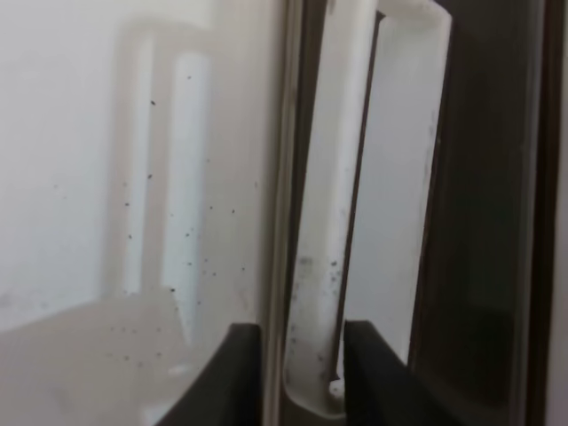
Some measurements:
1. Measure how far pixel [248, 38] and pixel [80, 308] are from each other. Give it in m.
0.088
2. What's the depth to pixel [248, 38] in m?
0.158
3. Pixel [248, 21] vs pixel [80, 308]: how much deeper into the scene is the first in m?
0.031
